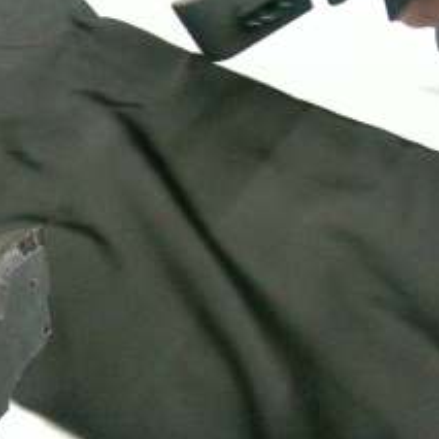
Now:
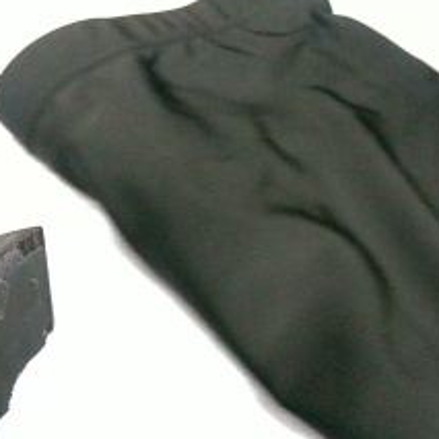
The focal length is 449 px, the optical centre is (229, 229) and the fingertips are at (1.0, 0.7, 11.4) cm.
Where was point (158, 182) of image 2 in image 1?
out of view
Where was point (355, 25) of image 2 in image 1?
[120, 26]
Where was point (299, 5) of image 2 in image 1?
[57, 13]
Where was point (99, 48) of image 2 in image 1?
out of view
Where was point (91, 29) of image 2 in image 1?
out of view
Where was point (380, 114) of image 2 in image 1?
[148, 108]
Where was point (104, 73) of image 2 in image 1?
out of view
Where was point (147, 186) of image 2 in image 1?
out of view
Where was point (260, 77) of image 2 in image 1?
[10, 91]
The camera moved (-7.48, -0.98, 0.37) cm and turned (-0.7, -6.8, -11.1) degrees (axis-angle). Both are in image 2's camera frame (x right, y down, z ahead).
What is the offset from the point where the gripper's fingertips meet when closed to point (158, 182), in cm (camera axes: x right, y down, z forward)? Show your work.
Match in image 1: out of view, so can't triangulate
Depth ≈ 17.1 cm
Right of the camera = (x − centre x) × depth ÷ focal length = (158 − 229) × 17.1 ÷ 449 = -2.7 cm
Down from the camera = (y − centre y) × depth ÷ focal length = (182 − 229) × 17.1 ÷ 449 = -1.8 cm
From the fingertips = (right, down, depth) − fingertips = (-2.7, -1.8, 17.1) − (1.0, 0.7, 11.4) = (-3.7, -2.5, 5.7) cm
Between the fingers? no
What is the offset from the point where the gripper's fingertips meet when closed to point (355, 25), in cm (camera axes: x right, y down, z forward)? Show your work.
Match in image 1: (120, 26)
Lens distortion: small
Without the rotation = (120, 26) rotated by (0.7, 6.8, 11.1) degrees = (215, 11)
Shift in x = 215 − 355 = -140 px
Pixels from centre = 215 − 229 = -14 px
Depth = (focal length × move right − pixels from centre × move ahead) ÷ shift = (449 × (-7.48) − (-14) × 0.37) ÷ (-140) = (-3358.52 − (-5.18)) ÷ (-140) = -3353.34 ÷ (-140) = 24.0 cm
Right of the camera = (x − centre x) × depth ÷ focal length = (355 − 229) × 24.0 ÷ 449 = 6.7 cm
Down from the camera = (y − centre y) × depth ÷ focal length = (25 − 229) × 24.0 ÷ 449 = -10.9 cm
From the fingertips = (right, down, depth) − fingertips = (6.7, -10.9, 24.0) − (1.0, 0.7, 11.4) = (5.7, -11.6, 12.6) cm
Between the fingers? no
